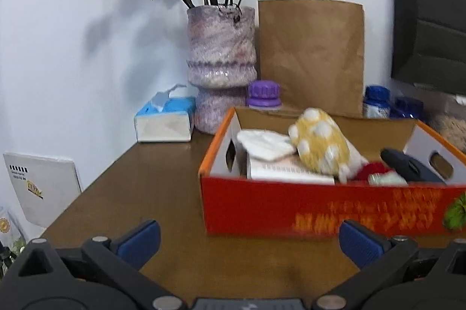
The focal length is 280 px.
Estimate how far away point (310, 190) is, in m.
0.24
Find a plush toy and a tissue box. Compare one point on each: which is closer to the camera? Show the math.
Plush toy: pixel (324, 150), depth ≈ 28.8 cm
Tissue box: pixel (171, 123), depth ≈ 48.3 cm
Depths: 28.8 < 48.3
Answer: plush toy
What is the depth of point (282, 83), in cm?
52.5
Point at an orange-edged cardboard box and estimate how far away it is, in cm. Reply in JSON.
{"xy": [240, 206], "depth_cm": 25.4}
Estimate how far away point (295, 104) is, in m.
0.53
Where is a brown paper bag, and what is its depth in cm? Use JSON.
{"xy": [311, 42], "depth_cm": 47.8}
